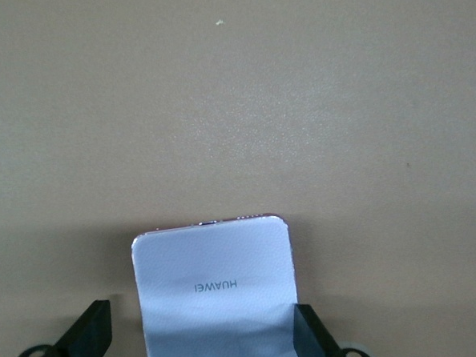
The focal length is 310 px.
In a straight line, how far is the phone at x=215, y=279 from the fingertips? 3.1 cm
